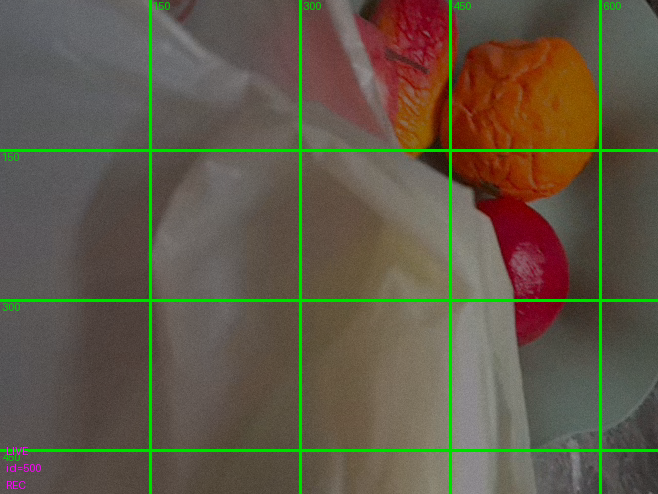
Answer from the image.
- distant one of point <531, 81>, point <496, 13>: point <496, 13>
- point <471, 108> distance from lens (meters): 0.266
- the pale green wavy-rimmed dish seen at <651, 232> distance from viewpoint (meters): 0.271
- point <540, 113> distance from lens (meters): 0.252
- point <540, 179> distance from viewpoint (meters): 0.263
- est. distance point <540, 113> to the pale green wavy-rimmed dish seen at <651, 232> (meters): 0.075
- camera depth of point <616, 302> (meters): 0.271
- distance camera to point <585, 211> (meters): 0.301
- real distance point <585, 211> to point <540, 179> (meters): 0.053
